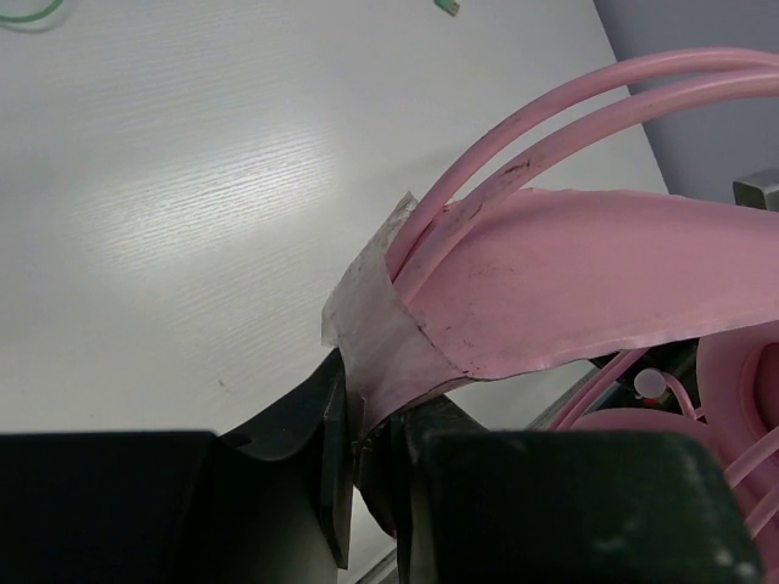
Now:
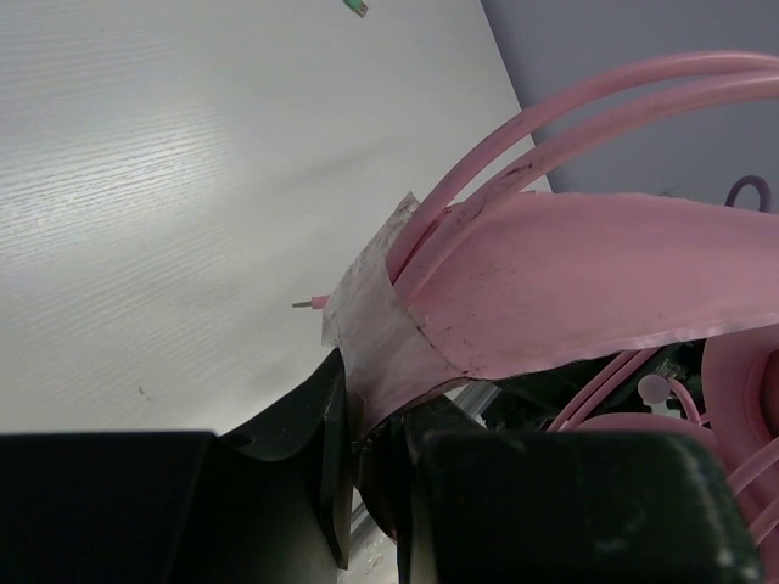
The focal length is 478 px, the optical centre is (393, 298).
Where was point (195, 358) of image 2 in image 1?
[272, 355]
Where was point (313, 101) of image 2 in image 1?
[399, 103]
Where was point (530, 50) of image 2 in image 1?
[646, 34]
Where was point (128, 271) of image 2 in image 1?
[214, 271]
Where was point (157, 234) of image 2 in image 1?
[242, 236]
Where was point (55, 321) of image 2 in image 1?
[150, 315]
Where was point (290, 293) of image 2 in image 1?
hidden
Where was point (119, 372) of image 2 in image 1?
[203, 365]
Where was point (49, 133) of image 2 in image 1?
[153, 145]
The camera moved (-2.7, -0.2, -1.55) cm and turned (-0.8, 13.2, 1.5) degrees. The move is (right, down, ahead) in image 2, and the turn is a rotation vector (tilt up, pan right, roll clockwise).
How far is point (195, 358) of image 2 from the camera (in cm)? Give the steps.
Match in image 1: (272, 355)
Lens distortion: small
With the camera's turn undone = (272, 355) rotated by (0.8, -13.2, -1.5) degrees = (147, 358)
Shift in x = 147 - 195 = -48 px
Pixels from centre = 147 - 393 = -246 px
Depth = (focal length · move right - pixels from centre · move ahead) / shift = (478 · (-2.7) - (-246) · (-1.55)) / (-48) = (-1290.6 - 381.3) / (-48) = -1671.9 / (-48) = 34.8 cm
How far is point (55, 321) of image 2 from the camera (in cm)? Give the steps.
Match in image 1: (150, 315)
Lens distortion: small
With the camera's turn undone = (150, 315) rotated by (0.8, -13.2, -1.5) degrees = (-9, 320)
Shift in x = -9 - 55 = -64 px
Pixels from centre = -9 - 393 = -402 px
Depth = (focal length · move right - pixels from centre · move ahead) / shift = (478 · (-2.7) - (-402) · (-1.55)) / (-64) = (-1290.6 - 623.1) / (-64) = -1913.7 / (-64) = 29.9 cm
